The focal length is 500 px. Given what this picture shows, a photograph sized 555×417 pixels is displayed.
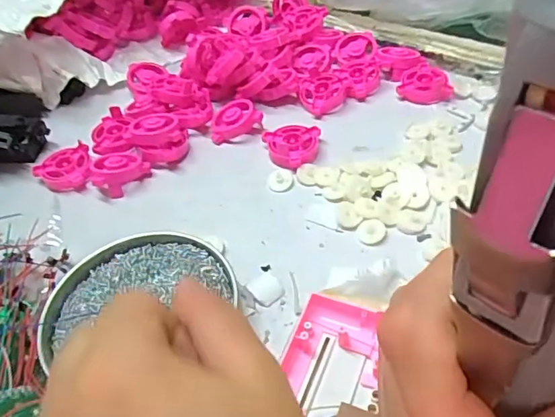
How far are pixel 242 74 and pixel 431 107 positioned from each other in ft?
0.652

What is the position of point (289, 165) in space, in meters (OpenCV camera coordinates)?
(0.012, -0.041, 0.466)

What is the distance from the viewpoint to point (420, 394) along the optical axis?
0.412ft

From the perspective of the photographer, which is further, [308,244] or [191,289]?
[308,244]

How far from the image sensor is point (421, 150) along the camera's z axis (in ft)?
1.493

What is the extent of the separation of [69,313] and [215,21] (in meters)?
0.437

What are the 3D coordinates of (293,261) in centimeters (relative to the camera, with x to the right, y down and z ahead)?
(1.2, 4.2, 39.2)

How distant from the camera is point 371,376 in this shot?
29.1 centimetres

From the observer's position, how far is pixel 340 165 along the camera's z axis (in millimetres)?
463

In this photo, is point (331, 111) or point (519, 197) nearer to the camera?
point (519, 197)

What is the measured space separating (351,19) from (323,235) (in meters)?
0.339

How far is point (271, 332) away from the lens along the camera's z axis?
35.2cm

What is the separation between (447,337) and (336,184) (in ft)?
1.041

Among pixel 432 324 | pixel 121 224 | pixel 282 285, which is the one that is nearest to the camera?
pixel 432 324

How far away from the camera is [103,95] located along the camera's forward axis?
0.583m

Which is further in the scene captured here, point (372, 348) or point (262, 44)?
point (262, 44)

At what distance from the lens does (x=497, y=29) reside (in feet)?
1.953

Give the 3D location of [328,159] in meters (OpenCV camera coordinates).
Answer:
(0.049, -0.046, 0.469)

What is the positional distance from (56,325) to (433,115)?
0.395 meters

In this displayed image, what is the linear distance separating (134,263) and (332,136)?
0.230m

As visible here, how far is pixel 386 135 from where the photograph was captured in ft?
1.617

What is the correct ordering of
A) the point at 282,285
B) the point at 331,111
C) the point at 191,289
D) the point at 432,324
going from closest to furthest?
the point at 432,324, the point at 191,289, the point at 282,285, the point at 331,111

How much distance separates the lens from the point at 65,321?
0.355 m
